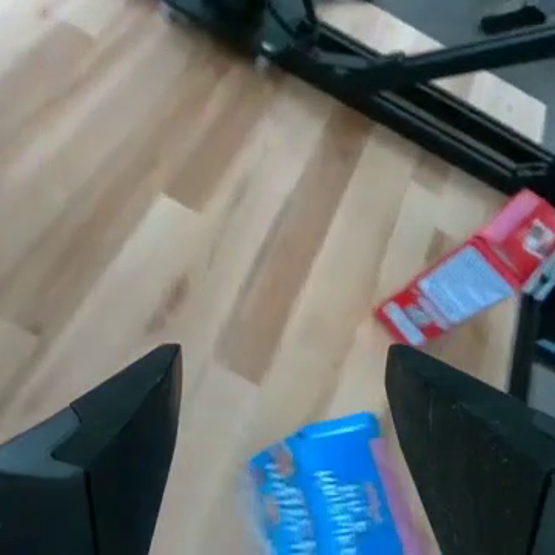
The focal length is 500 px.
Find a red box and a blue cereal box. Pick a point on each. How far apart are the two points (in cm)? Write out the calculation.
Red box: pixel (480, 275), depth ≈ 30.2 cm
Blue cereal box: pixel (329, 509), depth ≈ 19.8 cm
Gap in the image plane ≈ 14.5 cm
Depth gap = 30.2 - 19.8 = 10.4 cm
Distance = sqrt(gap in the image plane^2 + depth gap^2) = sqrt(14.5^2 + 10.4^2) = 17.8 cm
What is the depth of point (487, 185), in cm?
51.0
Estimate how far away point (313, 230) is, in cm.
41.9
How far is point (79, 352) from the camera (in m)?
0.321
